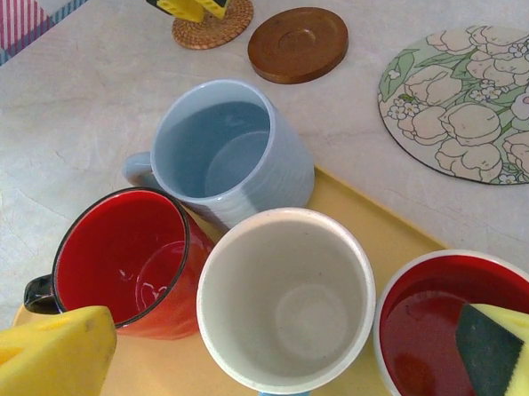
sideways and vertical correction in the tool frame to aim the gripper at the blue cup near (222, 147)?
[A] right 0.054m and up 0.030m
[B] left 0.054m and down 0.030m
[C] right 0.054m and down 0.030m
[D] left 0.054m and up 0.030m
B

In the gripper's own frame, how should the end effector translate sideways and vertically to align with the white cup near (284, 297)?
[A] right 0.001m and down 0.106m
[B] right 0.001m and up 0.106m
A

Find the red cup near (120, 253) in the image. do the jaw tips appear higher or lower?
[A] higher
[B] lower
B

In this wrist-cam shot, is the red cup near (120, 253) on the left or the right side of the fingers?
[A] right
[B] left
B

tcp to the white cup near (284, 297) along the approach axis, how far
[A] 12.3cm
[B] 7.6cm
A

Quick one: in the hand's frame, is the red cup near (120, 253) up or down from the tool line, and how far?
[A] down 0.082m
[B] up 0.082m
A

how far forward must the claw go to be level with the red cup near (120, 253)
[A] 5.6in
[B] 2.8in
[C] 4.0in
A

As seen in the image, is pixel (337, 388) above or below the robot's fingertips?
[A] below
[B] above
A

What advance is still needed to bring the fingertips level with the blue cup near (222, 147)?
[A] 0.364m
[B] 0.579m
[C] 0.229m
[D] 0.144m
C

